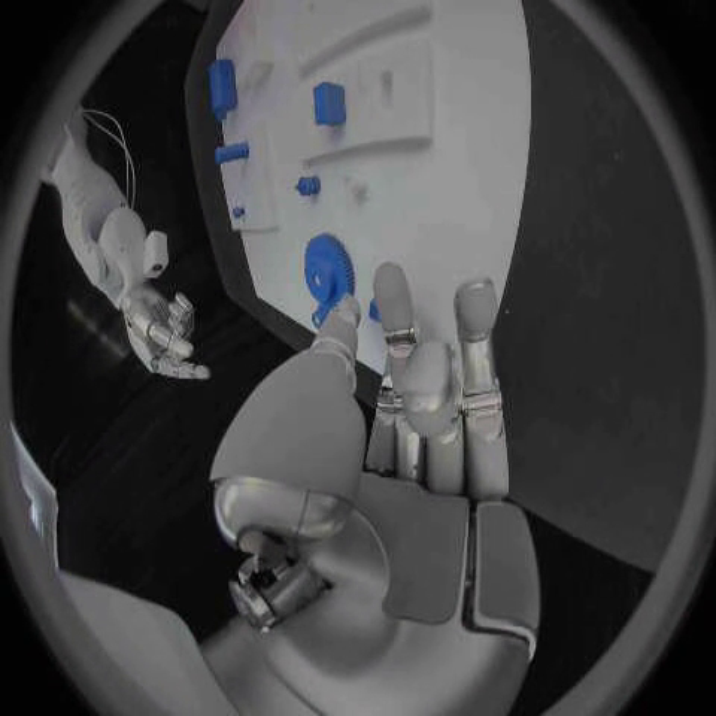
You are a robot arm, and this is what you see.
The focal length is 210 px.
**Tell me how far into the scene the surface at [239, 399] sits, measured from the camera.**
The depth is 78.3 cm.

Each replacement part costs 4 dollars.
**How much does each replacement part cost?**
Each replacement part costs 4 dollars.

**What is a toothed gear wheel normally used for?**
Transmitting rotation between machine parts.

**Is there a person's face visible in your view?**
No, there is no person's face in view.

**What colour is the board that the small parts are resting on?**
The board is white.

